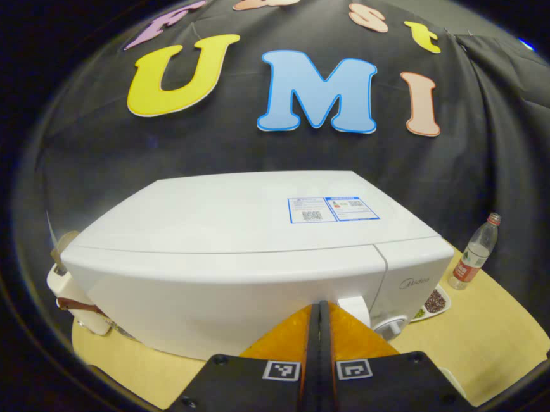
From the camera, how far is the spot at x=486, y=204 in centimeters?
Approximately 55.3 cm.
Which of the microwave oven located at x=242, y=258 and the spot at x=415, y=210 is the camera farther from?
The spot at x=415, y=210.
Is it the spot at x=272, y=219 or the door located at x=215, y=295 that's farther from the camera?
The spot at x=272, y=219.
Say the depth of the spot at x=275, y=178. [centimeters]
Approximately 33.9 cm.
